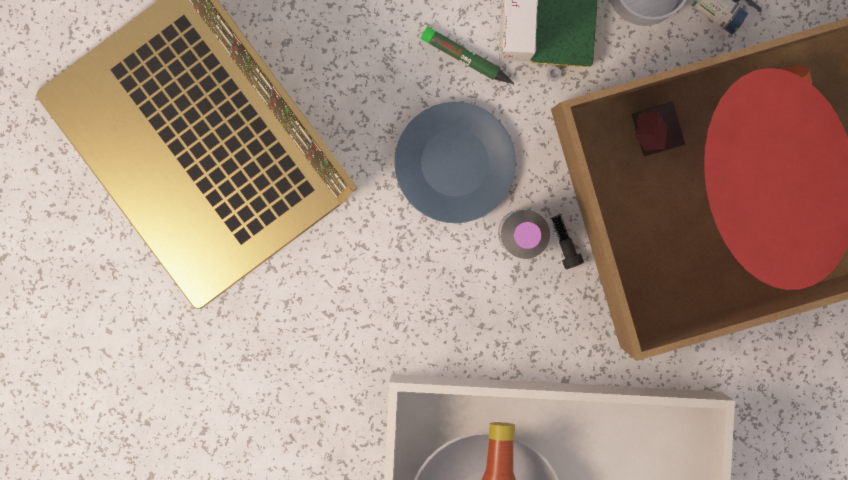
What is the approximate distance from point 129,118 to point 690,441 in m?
0.780

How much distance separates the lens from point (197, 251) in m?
2.729

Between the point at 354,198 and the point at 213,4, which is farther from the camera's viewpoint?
the point at 354,198

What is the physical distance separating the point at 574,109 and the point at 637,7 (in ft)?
0.472

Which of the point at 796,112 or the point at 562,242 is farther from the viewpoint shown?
the point at 562,242

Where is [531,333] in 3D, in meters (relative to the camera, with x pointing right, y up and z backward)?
(0.130, -0.113, -2.742)

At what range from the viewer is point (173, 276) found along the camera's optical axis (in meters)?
2.730

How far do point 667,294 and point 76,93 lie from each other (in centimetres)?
75.1

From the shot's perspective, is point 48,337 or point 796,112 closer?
point 796,112

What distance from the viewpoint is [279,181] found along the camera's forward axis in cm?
272.6

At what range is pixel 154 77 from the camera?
8.940ft

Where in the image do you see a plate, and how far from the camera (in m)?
[779,178], 2.535 m

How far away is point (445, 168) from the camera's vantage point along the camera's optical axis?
2.734 meters

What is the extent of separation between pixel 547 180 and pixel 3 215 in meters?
0.658

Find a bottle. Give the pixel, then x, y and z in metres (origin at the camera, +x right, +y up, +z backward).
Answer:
[524, 233], at (0.113, 0.007, -2.559)

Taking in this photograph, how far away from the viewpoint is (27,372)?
2745 mm

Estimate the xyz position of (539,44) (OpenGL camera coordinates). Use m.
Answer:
(0.138, 0.233, -2.709)

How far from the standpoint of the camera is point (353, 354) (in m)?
2.744

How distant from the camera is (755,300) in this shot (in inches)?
107.79
